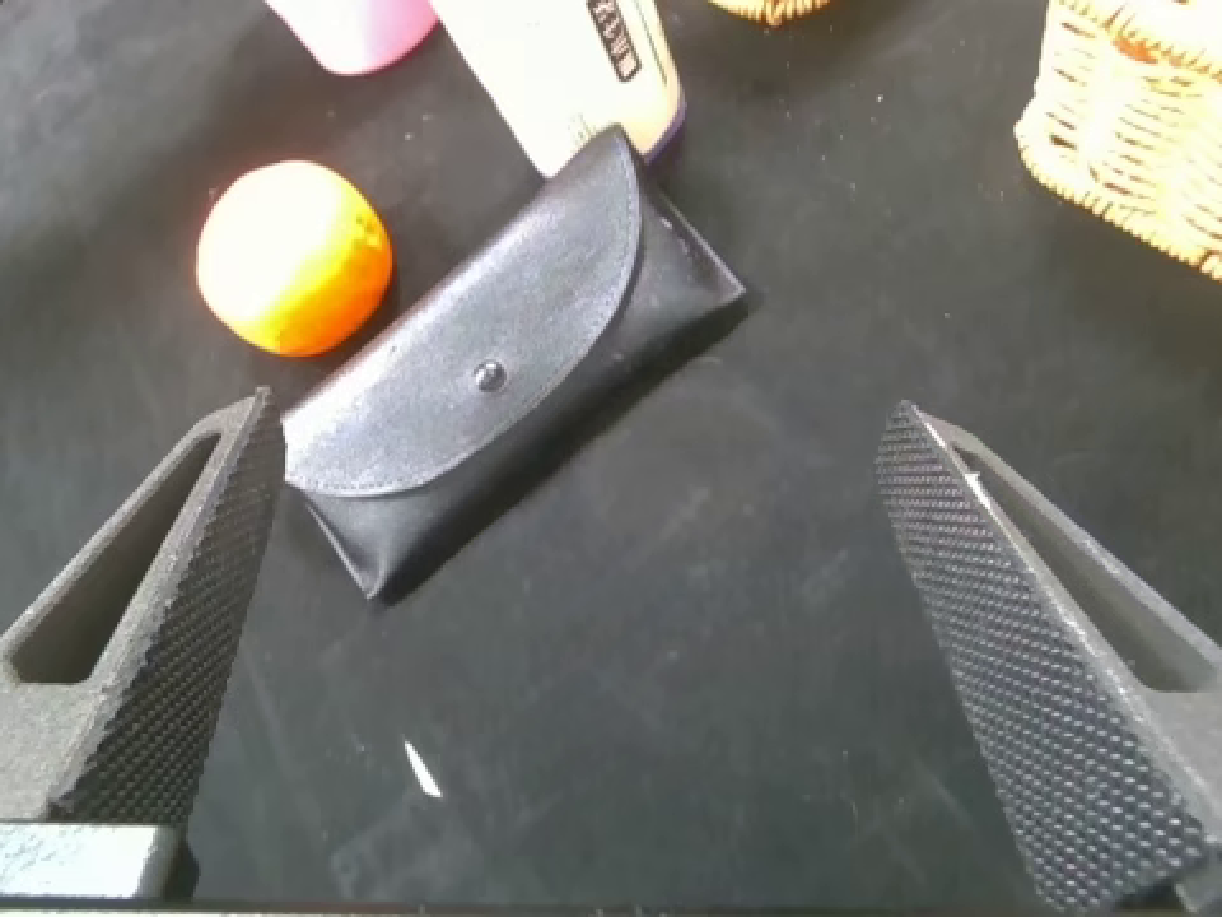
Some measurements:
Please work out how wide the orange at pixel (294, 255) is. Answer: 0.075 m
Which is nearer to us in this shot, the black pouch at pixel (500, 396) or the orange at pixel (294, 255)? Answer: The black pouch is nearer the lens.
